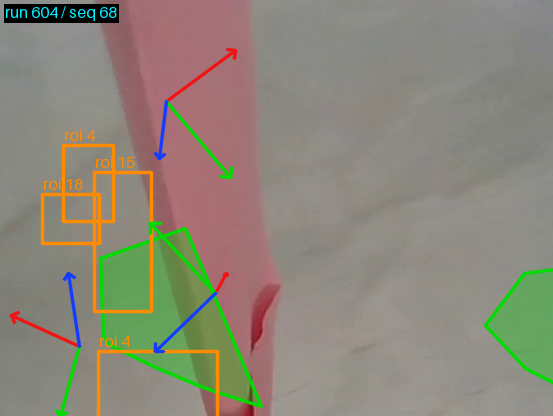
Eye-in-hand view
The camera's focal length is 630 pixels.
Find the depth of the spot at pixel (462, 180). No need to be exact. About 42 centimetres
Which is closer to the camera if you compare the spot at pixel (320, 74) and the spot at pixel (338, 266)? The spot at pixel (338, 266)
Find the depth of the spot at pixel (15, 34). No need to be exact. About 39 centimetres
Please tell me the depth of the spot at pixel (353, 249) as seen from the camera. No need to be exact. About 37 centimetres
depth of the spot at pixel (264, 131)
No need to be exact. About 40 centimetres
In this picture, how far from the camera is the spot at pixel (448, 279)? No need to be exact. About 38 centimetres
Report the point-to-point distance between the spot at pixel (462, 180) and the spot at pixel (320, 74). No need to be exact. About 12 centimetres
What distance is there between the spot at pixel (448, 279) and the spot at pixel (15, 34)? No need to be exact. About 30 centimetres
